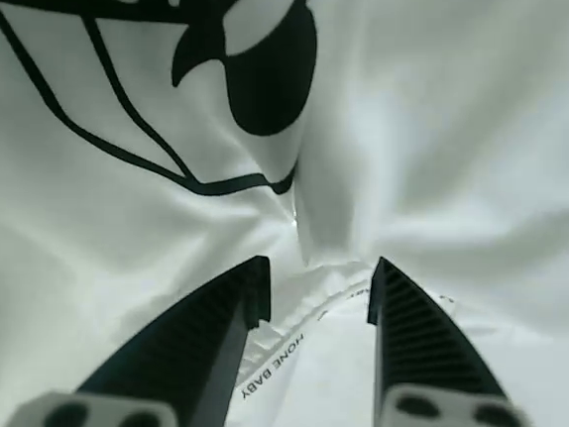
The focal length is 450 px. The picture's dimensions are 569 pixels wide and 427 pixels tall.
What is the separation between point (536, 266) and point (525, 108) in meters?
0.06

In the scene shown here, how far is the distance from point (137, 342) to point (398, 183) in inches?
3.50

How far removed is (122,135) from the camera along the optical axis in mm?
150

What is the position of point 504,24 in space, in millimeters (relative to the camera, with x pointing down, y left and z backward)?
(-51, -59, -121)

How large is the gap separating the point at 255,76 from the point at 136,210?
0.213 feet

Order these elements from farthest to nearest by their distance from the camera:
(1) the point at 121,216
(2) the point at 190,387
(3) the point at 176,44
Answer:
(1) the point at 121,216 → (3) the point at 176,44 → (2) the point at 190,387

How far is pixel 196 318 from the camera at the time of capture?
106 mm

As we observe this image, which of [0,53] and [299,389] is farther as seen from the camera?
[299,389]

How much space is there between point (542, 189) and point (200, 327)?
0.11 m

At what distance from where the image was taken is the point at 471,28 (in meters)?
0.12

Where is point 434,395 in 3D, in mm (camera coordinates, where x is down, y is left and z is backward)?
(31, -26, -78)

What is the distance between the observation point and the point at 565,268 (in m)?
0.16

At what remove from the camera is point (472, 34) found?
0.12 metres

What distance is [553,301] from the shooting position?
0.539 feet

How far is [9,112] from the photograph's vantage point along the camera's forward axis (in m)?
0.15

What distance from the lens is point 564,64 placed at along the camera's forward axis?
0.12 metres

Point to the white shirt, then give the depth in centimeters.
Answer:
(115, 197), 16.2 centimeters

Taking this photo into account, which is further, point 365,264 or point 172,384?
point 365,264
